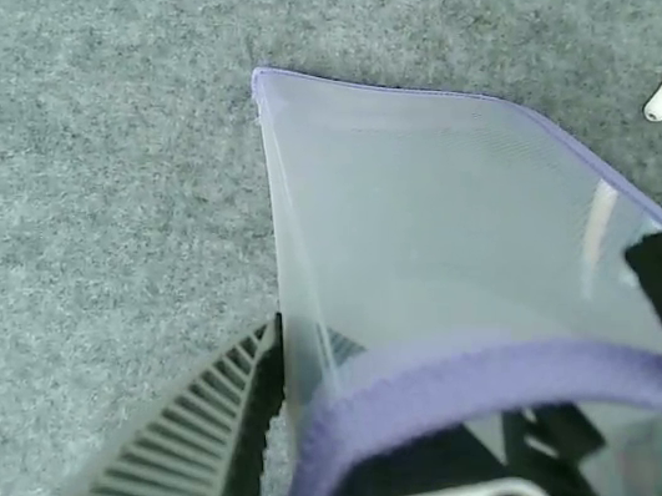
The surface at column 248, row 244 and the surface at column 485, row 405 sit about 18.8 cm from each other.
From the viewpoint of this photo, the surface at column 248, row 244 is 26.8 cm away.
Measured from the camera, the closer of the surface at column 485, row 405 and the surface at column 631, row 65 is the surface at column 485, row 405.
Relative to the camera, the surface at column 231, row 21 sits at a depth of 26.5 cm.
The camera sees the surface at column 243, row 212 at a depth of 26.7 cm.
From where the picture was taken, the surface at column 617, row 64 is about 28.1 cm away.
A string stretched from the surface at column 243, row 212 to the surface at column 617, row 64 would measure 20.0 cm.
